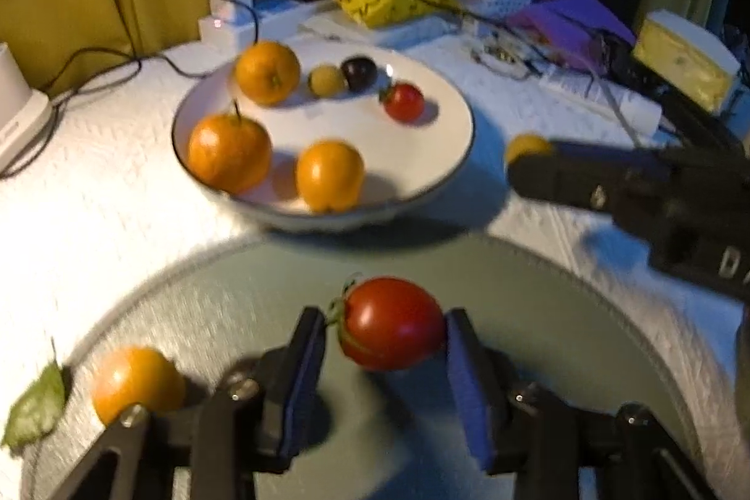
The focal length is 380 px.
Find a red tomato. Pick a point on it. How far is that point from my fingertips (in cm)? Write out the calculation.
Where the fingertips would meet: at (380, 324), depth ~ 13.1 cm
Red tomato: at (392, 322), depth ~ 10.7 cm
Ahead = object depth - fingertip depth = 10.7 - 13.1 = -2.4 cm
Right of the fingertips ~ 0.3 cm
Down from the fingertips ~ -0.7 cm
Distance = sqrt(ahead**2 + right**2 + down**2) = sqrt((-2.4)**2 + 0.3**2 + (-0.7)**2) = 2.5 cm
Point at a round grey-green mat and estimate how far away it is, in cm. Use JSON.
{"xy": [539, 296], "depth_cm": 17.0}
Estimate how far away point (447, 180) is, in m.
0.176
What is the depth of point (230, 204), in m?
0.157
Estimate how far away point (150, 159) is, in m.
0.208
